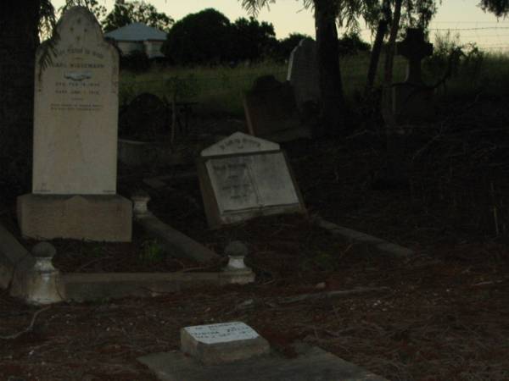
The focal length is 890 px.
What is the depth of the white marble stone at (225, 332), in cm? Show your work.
Opposite edges: (181, 338), (255, 330)
True size ≈ 38.9 cm
Size in pixels = √((255 − 181)² + (338 − 330)²) = 74 px
Distance from the camera = focal length × true size ÷ size in pixels = 890 × 38.9 ÷ 74 = 467.9 cm
